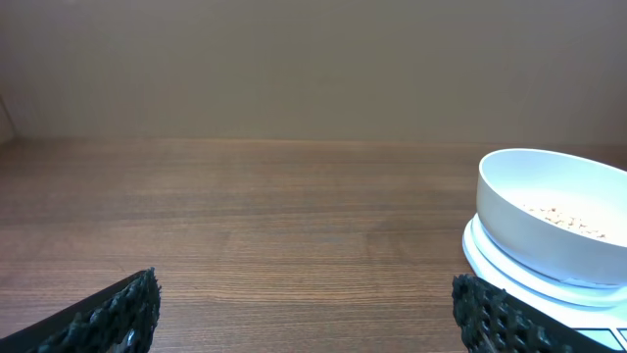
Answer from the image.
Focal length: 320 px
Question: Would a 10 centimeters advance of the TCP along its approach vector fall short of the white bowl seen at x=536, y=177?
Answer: yep

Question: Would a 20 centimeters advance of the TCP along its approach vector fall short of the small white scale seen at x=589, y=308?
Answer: nope

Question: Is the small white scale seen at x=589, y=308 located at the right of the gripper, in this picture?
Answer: yep

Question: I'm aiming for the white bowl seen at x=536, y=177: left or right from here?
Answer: right

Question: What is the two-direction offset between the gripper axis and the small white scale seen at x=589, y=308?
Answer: right 23.5 centimeters, then down 14.7 centimeters

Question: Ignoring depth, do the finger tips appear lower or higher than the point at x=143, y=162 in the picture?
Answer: lower

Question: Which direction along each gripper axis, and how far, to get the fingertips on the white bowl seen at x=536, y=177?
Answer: right 25.5 centimeters, then down 8.8 centimeters, then forward 25.6 centimeters

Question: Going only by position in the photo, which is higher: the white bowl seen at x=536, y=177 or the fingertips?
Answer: the white bowl seen at x=536, y=177

